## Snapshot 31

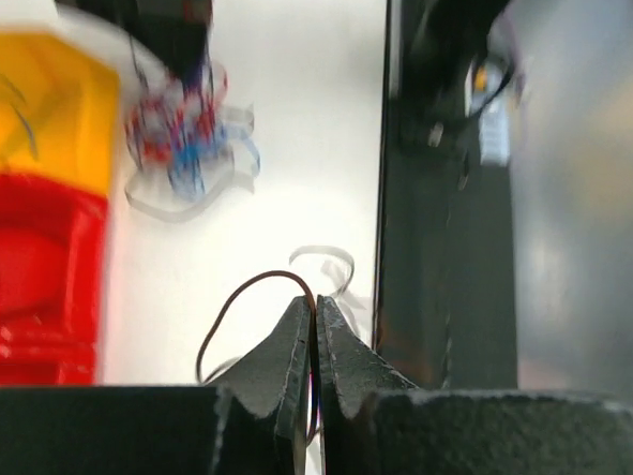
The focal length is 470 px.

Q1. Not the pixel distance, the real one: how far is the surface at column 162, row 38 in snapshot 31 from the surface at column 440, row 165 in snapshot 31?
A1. They're about 275 mm apart.

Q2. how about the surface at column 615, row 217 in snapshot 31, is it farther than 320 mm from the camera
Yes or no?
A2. Yes.

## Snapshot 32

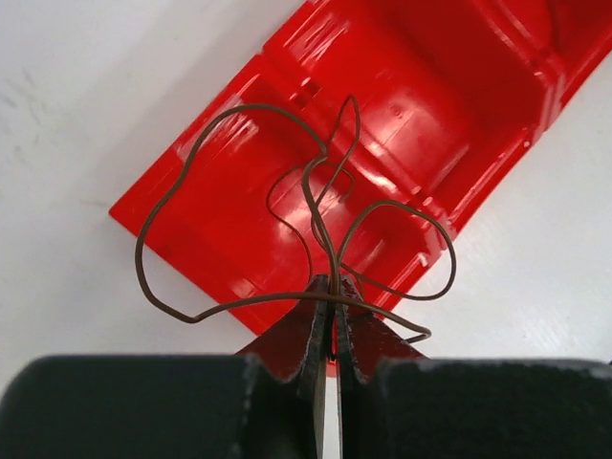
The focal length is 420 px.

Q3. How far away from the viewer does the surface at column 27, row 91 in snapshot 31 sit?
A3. The surface at column 27, row 91 in snapshot 31 sits about 415 mm away.

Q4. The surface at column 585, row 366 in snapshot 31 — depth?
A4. 420 mm, roughly.

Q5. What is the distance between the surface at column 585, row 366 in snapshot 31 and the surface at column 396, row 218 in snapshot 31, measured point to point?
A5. 223 mm or so.

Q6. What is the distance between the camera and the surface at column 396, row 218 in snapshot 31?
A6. Roughly 438 mm from the viewpoint.

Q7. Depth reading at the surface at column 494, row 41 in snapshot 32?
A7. The surface at column 494, row 41 in snapshot 32 sits about 251 mm away.

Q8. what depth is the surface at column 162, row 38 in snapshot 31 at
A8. About 343 mm.

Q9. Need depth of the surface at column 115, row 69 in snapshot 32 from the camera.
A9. Depth: 303 mm.

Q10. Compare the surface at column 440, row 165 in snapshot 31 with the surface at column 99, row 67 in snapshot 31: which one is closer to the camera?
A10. The surface at column 99, row 67 in snapshot 31 is nearer.

